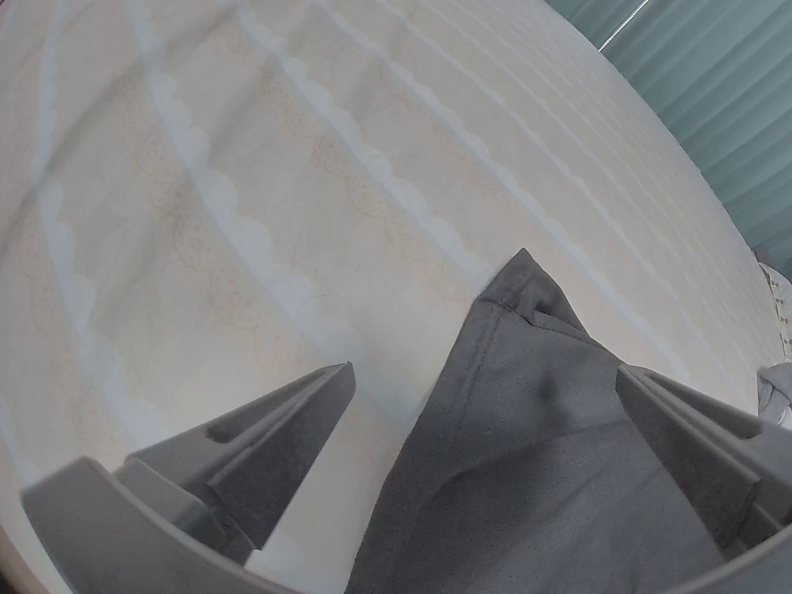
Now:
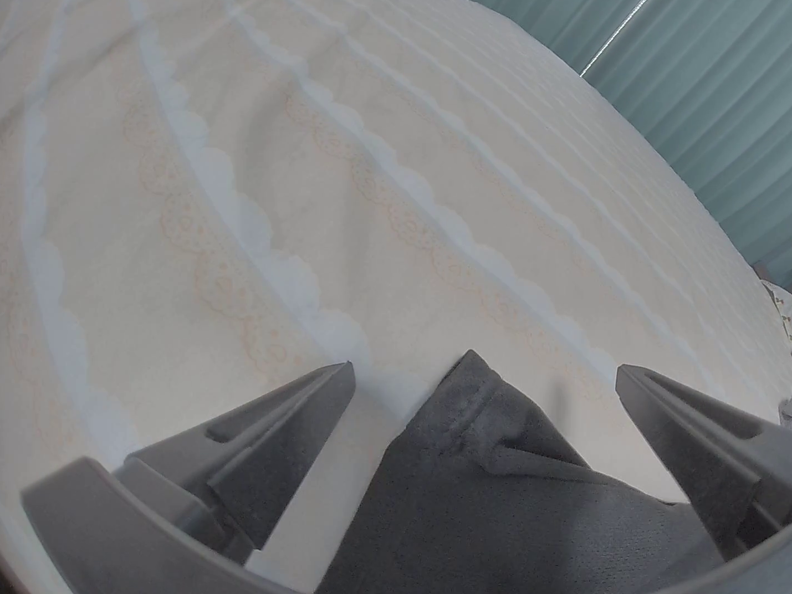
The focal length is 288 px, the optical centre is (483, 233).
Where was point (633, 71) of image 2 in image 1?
[649, 51]
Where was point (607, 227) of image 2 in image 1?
[612, 189]
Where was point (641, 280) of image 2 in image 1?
[638, 232]
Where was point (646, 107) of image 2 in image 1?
[659, 87]
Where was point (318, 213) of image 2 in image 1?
[421, 157]
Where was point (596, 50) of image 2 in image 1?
[614, 27]
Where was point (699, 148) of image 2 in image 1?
[709, 130]
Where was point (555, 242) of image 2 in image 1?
[572, 194]
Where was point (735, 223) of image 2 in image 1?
[739, 206]
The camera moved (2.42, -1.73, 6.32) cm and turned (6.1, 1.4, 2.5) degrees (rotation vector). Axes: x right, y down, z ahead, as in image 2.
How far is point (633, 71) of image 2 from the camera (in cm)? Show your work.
Match in image 1: (649, 51)
Lens distortion: too large to triangulate
Depth by eye: about 111.1 cm
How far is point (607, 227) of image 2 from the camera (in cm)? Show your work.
Match in image 1: (612, 189)
Lens distortion: too large to triangulate
Depth by eye: about 24.8 cm
